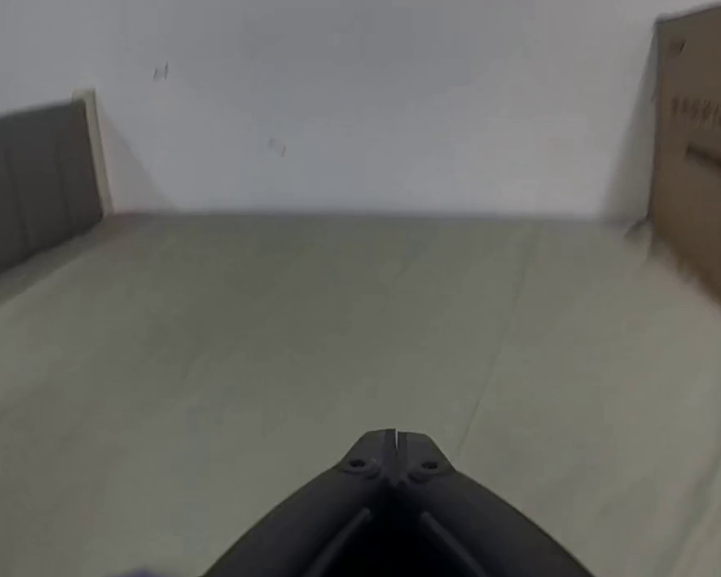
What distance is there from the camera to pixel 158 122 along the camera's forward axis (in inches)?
45.49

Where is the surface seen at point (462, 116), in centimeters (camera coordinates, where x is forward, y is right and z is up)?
(99.2, 23.2, 39.1)

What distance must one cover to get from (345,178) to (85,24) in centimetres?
92.1

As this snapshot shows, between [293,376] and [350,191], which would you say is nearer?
[293,376]

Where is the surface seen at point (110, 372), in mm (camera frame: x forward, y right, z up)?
(531, -315, -111)

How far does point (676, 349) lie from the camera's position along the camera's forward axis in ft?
1.636

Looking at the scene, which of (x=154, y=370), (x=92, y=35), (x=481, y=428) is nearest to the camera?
(x=481, y=428)

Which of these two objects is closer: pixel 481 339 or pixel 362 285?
pixel 481 339

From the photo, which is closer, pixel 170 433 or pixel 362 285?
pixel 170 433

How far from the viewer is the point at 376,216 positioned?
1.077 m

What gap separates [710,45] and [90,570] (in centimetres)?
108.8

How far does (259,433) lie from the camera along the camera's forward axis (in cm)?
43.8

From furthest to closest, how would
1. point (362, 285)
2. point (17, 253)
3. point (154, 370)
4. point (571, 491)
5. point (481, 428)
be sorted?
point (17, 253) → point (362, 285) → point (154, 370) → point (481, 428) → point (571, 491)

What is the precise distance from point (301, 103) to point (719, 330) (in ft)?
3.239

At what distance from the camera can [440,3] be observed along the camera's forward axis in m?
0.889

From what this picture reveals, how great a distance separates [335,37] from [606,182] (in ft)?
2.402

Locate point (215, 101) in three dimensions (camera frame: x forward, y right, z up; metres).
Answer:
(1.097, -0.382, 0.474)

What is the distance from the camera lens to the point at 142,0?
1008mm

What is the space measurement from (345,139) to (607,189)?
64.8 cm

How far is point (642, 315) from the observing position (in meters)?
0.585

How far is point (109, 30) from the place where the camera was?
3.481 ft

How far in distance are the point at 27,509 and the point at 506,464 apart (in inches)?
17.19

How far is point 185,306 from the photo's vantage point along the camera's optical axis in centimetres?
69.2
